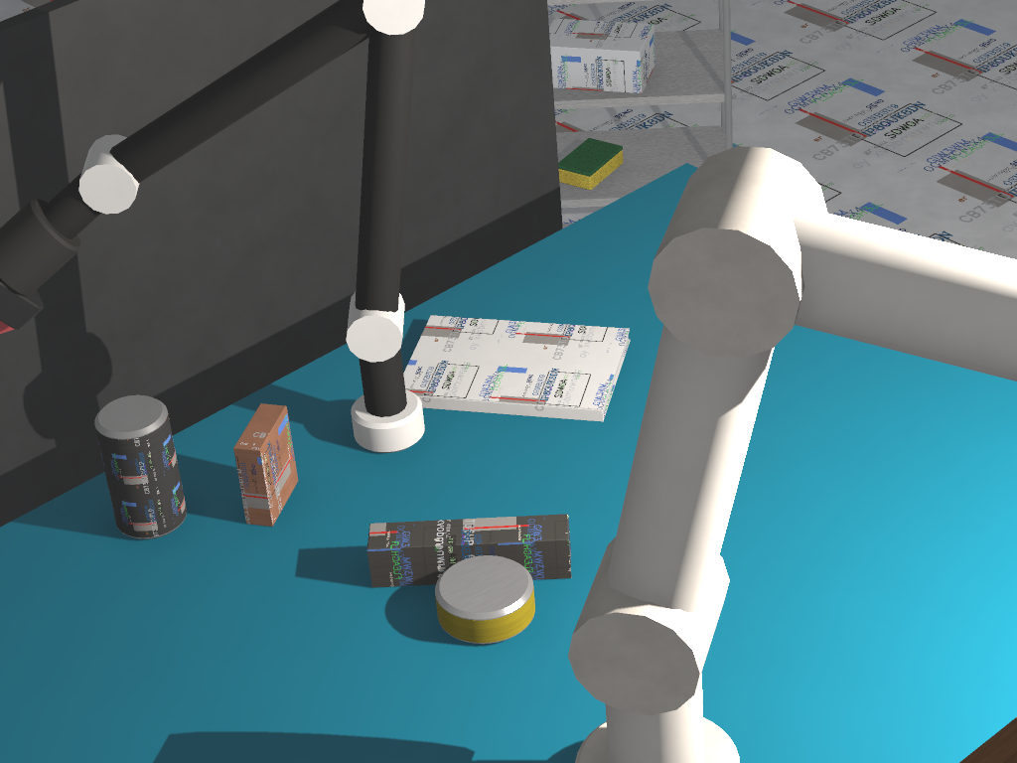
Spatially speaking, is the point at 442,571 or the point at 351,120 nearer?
the point at 442,571

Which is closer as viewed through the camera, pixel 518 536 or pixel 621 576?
pixel 621 576

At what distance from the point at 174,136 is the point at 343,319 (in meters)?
0.652

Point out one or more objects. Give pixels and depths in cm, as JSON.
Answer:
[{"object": "can", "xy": [485, 599], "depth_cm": 193.5}, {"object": "box", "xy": [465, 539], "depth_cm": 198.8}]

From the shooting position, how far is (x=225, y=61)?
239.9cm

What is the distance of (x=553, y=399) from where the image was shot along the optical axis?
7.245 ft

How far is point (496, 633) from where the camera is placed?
193.0cm

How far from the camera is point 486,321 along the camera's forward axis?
2333 millimetres

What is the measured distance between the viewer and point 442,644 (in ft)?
6.379

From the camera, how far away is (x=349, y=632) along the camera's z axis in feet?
6.450

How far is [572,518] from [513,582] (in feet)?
0.473

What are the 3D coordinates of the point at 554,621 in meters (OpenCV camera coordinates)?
(0.040, 0.207, 1.958)

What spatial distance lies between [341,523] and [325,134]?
60.1cm

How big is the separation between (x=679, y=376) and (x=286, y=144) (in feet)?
3.579

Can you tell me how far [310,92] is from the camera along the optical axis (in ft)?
8.188

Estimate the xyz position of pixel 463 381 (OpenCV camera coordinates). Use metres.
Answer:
(-0.045, 0.000, 2.245)

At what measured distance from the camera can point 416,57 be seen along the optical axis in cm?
258.3

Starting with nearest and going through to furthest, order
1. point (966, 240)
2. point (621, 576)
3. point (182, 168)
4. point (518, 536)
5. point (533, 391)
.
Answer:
point (621, 576), point (518, 536), point (533, 391), point (182, 168), point (966, 240)
